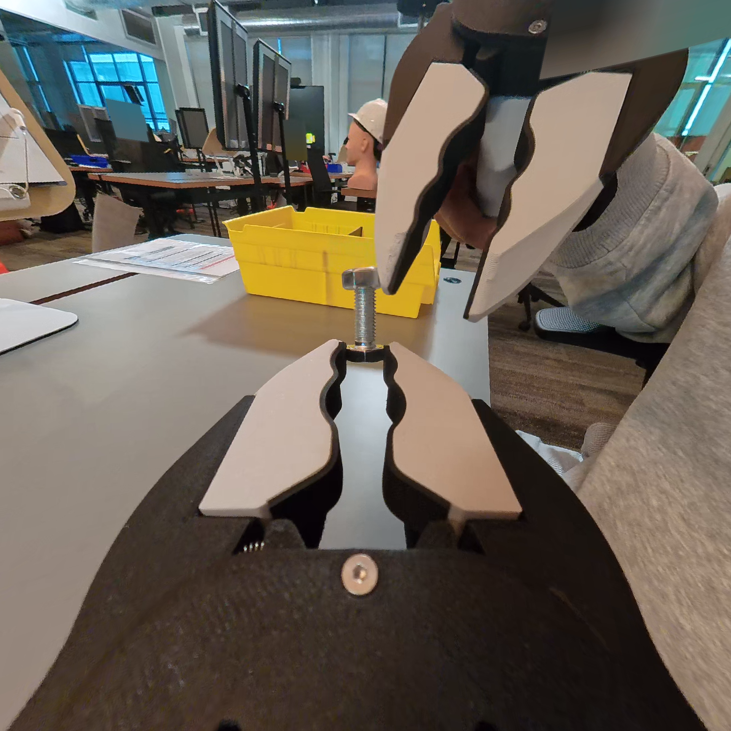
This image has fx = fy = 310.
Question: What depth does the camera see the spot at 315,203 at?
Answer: Roughly 359 centimetres from the viewpoint.

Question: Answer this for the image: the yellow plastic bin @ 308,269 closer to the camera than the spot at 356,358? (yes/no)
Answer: no

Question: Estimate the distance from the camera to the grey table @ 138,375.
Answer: About 30 centimetres.

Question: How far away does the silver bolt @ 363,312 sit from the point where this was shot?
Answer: It's about 12 centimetres away.

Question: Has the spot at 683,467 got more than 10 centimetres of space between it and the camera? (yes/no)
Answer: yes

